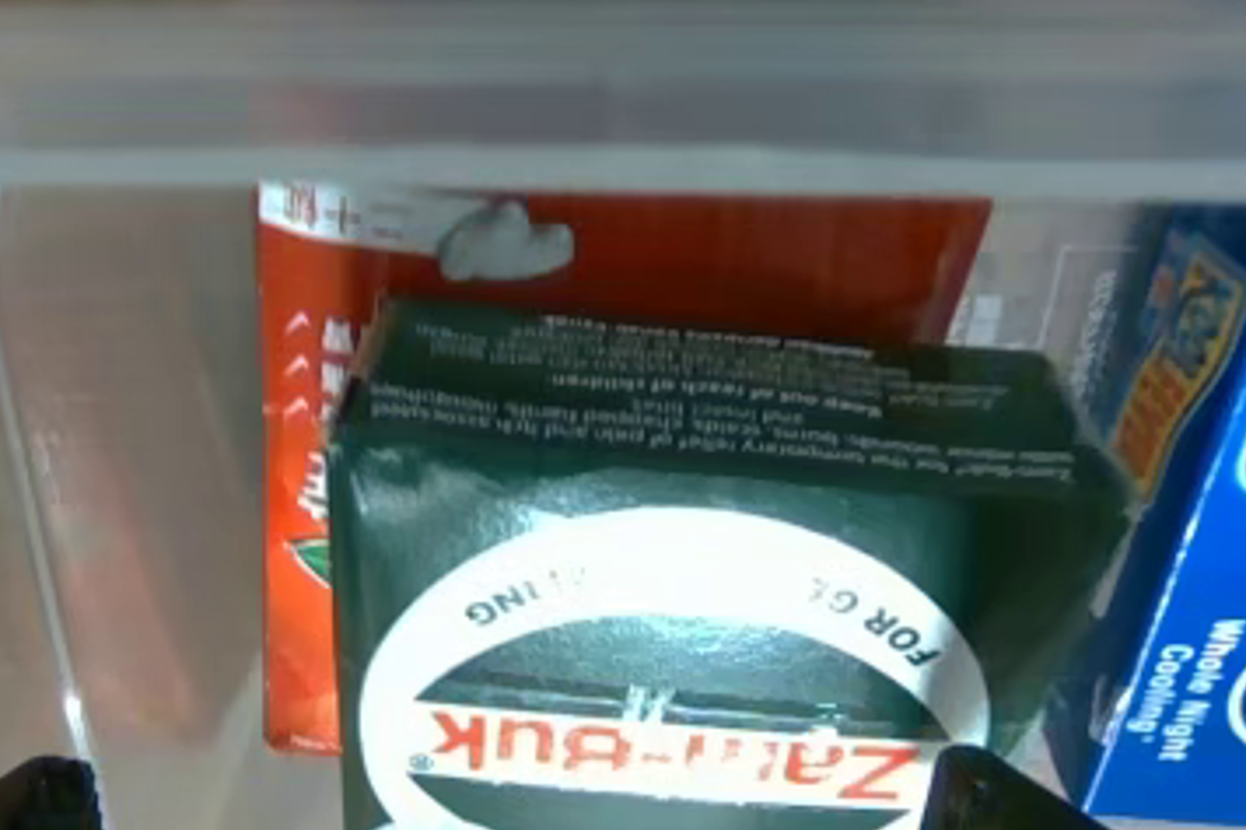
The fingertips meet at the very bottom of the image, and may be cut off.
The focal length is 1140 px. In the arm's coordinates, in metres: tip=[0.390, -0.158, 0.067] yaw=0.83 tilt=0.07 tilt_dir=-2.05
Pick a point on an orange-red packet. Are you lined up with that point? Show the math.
Orange-red packet: at (834, 267)
Where the gripper would land: (479, 705)
Gap right in the picture: about 0.033 m
Gap up in the picture: about 0.034 m
Picture right, in the arm's axes = (cos(yaw), sin(yaw)) = (cos(0.83), sin(0.83)) = (0.675, 0.738)
Picture up, in the arm's axes = (-sin(yaw), cos(yaw)) = (-0.738, 0.675)
Move = gap right * picture right + gap up * picture up = 0.033 * (0.675, 0.738) + 0.034 * (-0.738, 0.675) = (-0.003, 0.047) m
Goal = tip + move = (0.390, -0.158) + (-0.003, 0.047) = (0.387, -0.111) m
Distance to move = sqrt((-0.003)^2 + 0.047^2) = 0.047 m
Lined up (within 0.02 m)? 0.047 >= 0.02, so no
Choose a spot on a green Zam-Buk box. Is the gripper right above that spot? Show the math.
Green Zam-Buk box: at (726, 551)
Where the gripper would land: (479, 705)
Gap right in the picture: about 0.020 m
Gap up in the picture: about 0.018 m
Picture right, in the arm's axes = (cos(yaw), sin(yaw)) = (cos(0.83), sin(0.83)) = (0.675, 0.738)
Picture up, in the arm's axes = (-sin(yaw), cos(yaw)) = (-0.738, 0.675)
Move = gap right * picture right + gap up * picture up = 0.020 * (0.675, 0.738) + 0.018 * (-0.738, 0.675) = (0.000, 0.027) m
Goal = tip + move = (0.390, -0.158) + (0.000, 0.027) = (0.390, -0.131) m
Distance to move = sqrt(0.000^2 + 0.027^2) = 0.027 m
Lined up (within 0.02 m)? 0.027 >= 0.02, so no
